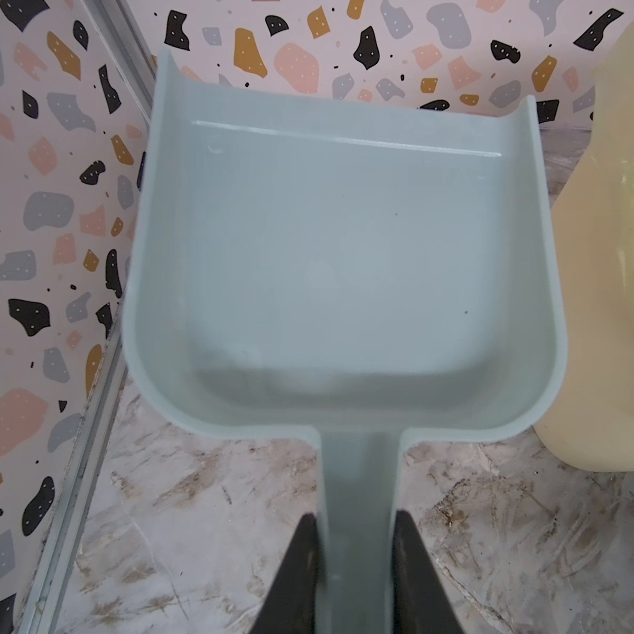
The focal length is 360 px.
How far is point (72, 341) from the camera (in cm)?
39.0
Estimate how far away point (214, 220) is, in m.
0.12
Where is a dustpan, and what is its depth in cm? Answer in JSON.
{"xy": [345, 247], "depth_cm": 12.3}
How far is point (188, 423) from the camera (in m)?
0.08
